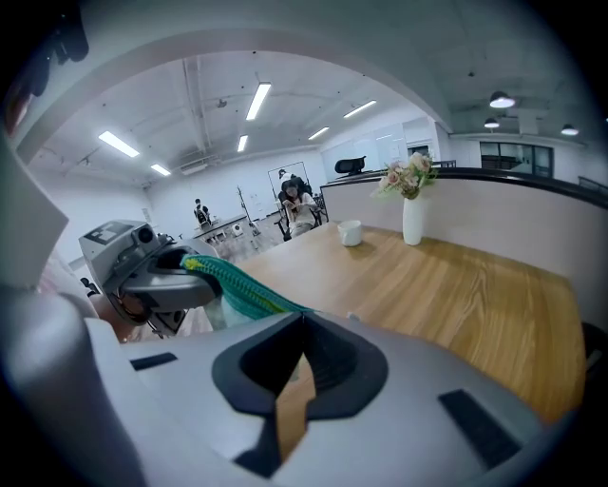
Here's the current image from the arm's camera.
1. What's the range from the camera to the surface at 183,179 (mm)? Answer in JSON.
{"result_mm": 4331}
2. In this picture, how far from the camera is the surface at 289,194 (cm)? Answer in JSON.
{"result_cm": 184.4}
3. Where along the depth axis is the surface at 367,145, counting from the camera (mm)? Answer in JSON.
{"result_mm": 4218}
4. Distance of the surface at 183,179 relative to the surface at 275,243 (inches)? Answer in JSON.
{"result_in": 189.8}
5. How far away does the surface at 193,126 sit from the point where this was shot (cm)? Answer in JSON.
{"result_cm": 245.3}
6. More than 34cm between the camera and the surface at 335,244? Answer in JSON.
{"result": true}
